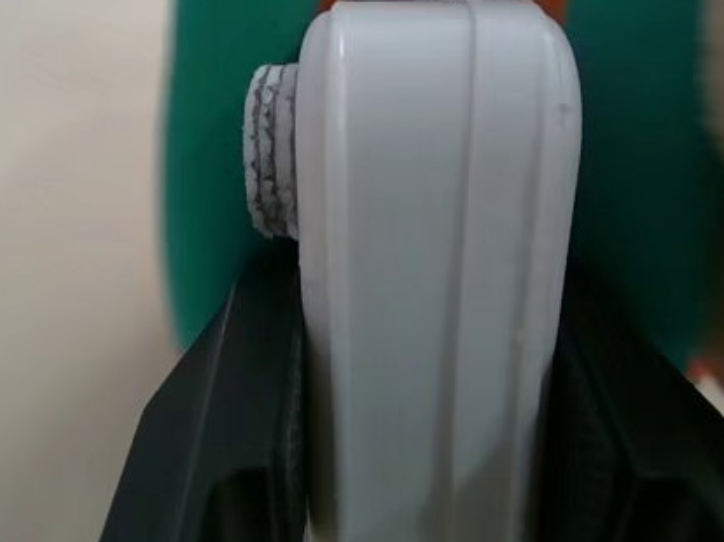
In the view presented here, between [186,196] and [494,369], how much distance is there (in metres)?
0.04

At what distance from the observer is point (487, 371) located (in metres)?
0.07

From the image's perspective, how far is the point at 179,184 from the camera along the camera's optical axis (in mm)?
81

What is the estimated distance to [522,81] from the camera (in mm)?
63

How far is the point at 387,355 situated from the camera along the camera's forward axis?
0.221ft

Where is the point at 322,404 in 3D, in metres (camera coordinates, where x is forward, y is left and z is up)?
(0.070, 0.004, -0.013)

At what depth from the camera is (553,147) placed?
6.4 cm

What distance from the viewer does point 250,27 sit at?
0.08 metres

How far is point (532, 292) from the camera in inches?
2.61

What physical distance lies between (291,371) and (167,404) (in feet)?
0.04

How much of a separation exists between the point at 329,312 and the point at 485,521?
28 mm

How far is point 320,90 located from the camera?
0.207ft

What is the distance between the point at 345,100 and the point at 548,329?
3.0cm

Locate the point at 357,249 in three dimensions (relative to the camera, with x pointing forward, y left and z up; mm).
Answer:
(65, 0, 2)

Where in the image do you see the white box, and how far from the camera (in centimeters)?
[436, 320], 6.7 centimeters
